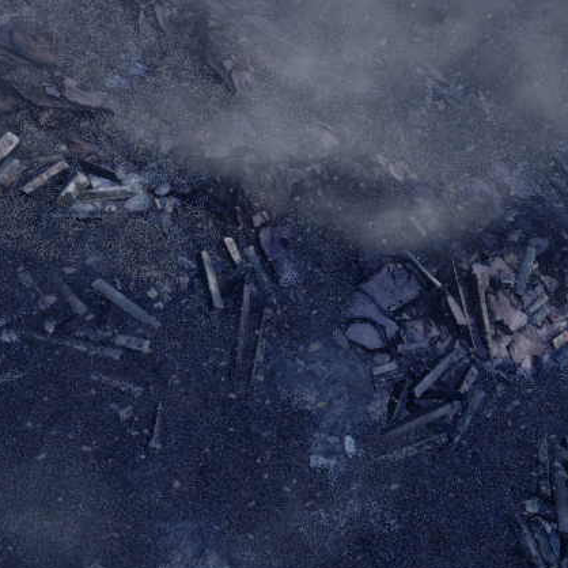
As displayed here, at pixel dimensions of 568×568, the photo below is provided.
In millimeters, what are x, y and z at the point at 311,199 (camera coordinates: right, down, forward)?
(591, -1718, 9109)

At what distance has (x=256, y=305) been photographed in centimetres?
753

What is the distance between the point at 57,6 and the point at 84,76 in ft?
6.58

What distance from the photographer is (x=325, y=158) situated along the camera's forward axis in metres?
9.52

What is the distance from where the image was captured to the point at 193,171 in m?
8.76

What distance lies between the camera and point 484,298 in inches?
351

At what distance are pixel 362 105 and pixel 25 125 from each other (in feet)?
24.5

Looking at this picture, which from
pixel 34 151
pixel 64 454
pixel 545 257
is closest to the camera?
pixel 64 454

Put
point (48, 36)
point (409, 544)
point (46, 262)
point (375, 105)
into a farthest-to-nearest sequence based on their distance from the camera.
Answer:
point (375, 105) → point (48, 36) → point (46, 262) → point (409, 544)

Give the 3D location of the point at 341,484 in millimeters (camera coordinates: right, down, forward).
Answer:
(925, 3199, 6667)

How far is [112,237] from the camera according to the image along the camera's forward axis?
7.71 m

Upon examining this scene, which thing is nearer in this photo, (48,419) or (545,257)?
(48,419)

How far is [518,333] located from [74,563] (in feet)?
29.0

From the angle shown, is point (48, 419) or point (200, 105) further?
point (200, 105)

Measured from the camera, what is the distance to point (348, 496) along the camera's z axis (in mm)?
6419

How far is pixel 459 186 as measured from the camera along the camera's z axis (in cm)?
1104

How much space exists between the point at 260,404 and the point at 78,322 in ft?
10.1

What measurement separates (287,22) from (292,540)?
1241 centimetres

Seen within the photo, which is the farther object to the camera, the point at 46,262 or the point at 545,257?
the point at 545,257

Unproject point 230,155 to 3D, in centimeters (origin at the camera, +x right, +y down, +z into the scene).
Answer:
(-103, -247, 874)

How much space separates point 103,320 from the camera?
6.56m

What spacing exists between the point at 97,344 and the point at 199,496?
269cm

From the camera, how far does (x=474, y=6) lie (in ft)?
39.5
